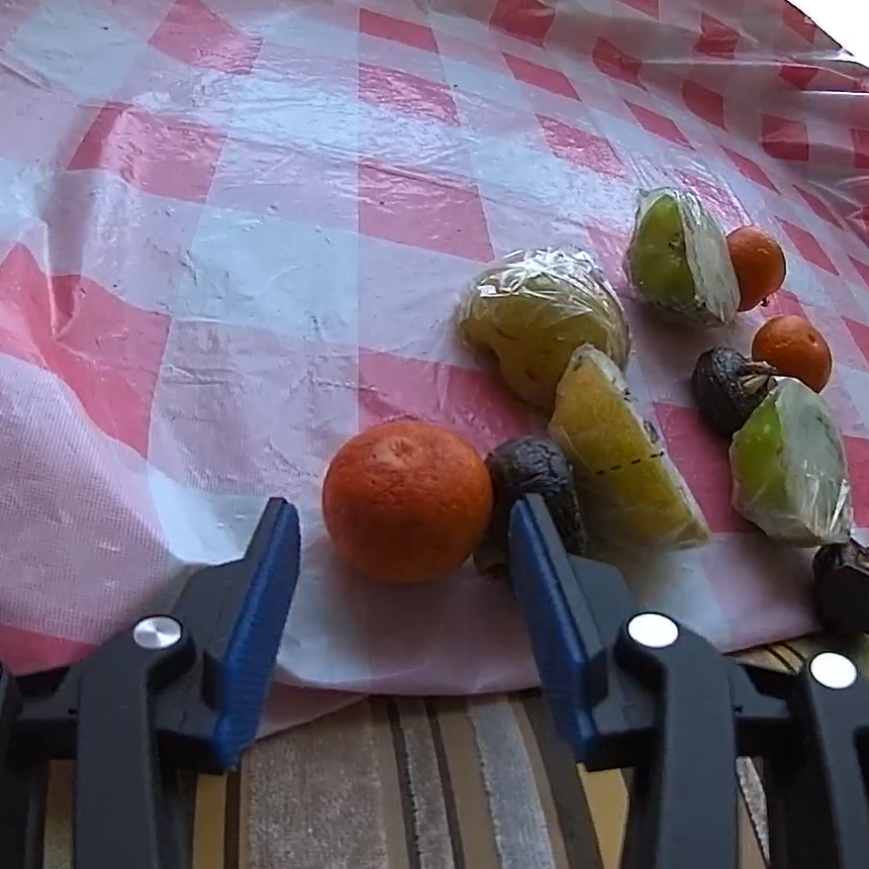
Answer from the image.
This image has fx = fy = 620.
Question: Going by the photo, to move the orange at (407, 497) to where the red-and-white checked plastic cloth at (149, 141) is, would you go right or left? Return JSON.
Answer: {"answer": "left"}

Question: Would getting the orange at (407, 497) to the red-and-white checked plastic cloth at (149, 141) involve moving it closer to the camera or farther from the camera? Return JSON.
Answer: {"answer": "farther"}

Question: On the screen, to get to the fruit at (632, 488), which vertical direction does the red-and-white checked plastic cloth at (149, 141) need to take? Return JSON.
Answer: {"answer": "down"}

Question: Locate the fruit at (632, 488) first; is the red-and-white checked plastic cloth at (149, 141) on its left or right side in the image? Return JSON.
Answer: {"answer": "left"}

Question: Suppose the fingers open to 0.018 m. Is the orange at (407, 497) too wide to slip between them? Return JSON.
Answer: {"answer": true}

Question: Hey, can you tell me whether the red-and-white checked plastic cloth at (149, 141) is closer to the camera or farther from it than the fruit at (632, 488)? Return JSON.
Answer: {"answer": "farther"}

